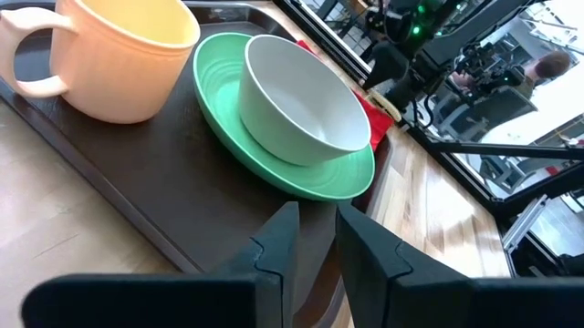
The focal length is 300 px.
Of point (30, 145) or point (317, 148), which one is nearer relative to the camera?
point (30, 145)

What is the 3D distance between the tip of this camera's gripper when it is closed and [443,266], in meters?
0.051

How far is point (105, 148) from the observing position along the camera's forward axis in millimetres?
228

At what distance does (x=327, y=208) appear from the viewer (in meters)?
0.347

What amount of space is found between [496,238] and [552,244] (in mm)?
299

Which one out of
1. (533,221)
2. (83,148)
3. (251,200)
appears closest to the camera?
(83,148)

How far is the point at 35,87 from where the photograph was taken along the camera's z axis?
0.188m

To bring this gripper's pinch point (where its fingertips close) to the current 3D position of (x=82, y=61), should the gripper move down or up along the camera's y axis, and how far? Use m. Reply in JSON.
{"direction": "up", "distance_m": 0.086}

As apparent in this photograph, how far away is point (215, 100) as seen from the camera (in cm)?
32.7

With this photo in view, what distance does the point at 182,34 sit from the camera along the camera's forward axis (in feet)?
0.767

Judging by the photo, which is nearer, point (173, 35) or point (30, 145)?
point (30, 145)

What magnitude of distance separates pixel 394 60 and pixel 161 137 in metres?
0.379

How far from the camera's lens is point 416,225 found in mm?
456

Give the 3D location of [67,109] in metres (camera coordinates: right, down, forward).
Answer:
(-0.175, -0.044, 0.227)

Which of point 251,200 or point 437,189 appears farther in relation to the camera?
point 437,189

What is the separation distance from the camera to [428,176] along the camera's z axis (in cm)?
60.9

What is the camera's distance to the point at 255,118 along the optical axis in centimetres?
29.8

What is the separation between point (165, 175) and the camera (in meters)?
0.246

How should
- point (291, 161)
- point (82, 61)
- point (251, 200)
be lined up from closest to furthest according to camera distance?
point (82, 61), point (251, 200), point (291, 161)

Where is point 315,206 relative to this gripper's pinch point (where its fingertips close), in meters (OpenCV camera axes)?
(0.014, 0.026, 0.226)

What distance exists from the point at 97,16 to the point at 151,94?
2.48 inches

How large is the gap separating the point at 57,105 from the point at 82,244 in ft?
0.375

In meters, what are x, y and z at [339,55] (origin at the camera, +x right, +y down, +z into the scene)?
(0.109, -0.266, 0.701)

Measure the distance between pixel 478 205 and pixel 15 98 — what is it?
81.5cm

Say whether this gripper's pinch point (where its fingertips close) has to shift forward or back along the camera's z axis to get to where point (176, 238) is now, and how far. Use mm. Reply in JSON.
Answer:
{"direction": "forward", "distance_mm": 112}

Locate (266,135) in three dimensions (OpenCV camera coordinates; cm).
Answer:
(-2.8, -3.2, 30.4)
